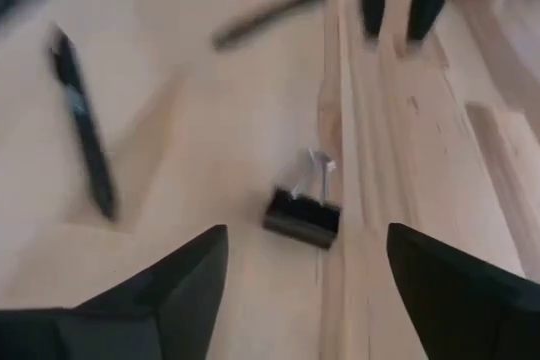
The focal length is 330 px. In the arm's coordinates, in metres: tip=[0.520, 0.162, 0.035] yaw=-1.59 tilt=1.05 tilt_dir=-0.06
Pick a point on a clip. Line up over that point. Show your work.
Clip: at (300, 220)
Going straight down, the gripper lands at: (301, 276)
Offset right in the picture ≈ 0.000 m
Offset up in the picture ≈ 0.022 m
Picture right, in the arm's axes = (cos(yaw), sin(yaw)) = (cos(-1.59), sin(-1.59)) = (-0.019, -1.000)
Picture up, in the arm's axes = (-sin(yaw), cos(yaw)) = (1.000, -0.019)
Move = offset right · picture right + offset up · picture up = 0.000 · (-0.019, -1.000) + 0.022 · (1.000, -0.019) = (0.022, 0.000) m
Target = tip + move = (0.520, 0.162) + (0.022, 0.000) = (0.542, 0.162) m
Distance to move = √(0.022² + 0.000²) = 0.022 m
Lined up already (within 0.02 m)? 0.022 ≥ 0.02, so no
